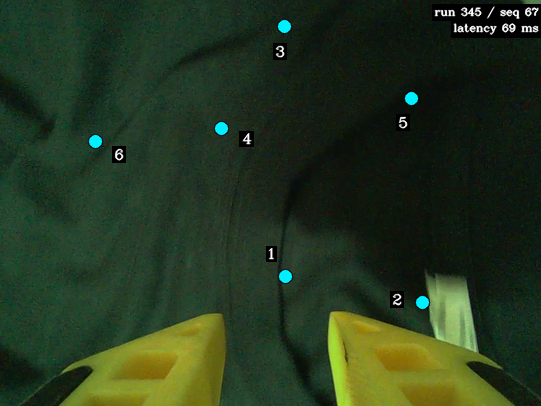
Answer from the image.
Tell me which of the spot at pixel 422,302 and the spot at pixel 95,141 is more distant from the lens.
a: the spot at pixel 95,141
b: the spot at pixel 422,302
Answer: a
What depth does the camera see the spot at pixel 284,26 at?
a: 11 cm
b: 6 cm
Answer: a
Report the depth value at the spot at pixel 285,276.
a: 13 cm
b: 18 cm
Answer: a
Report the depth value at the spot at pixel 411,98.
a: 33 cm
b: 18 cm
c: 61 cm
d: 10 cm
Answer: d
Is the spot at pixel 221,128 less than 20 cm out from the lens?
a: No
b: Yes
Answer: b
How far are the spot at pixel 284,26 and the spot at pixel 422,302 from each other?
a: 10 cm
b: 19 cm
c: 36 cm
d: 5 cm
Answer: a
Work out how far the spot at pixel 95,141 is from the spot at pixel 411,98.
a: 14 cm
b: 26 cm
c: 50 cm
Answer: a
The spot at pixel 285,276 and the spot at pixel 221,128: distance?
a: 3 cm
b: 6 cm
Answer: b
